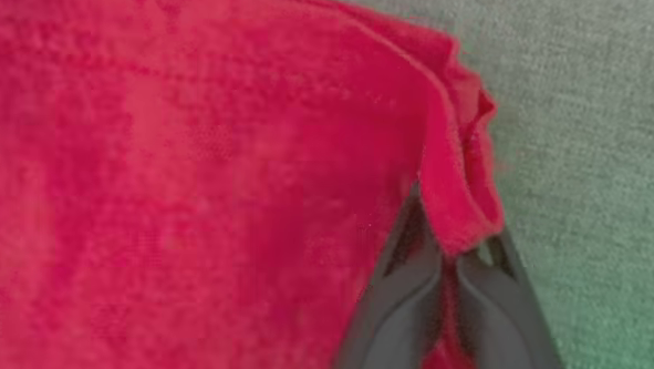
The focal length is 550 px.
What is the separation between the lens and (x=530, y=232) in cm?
12.1

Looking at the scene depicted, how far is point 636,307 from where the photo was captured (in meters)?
0.12

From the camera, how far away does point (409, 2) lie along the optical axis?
5.04 inches

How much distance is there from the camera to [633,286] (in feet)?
0.38

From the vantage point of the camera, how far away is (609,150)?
11.7 cm
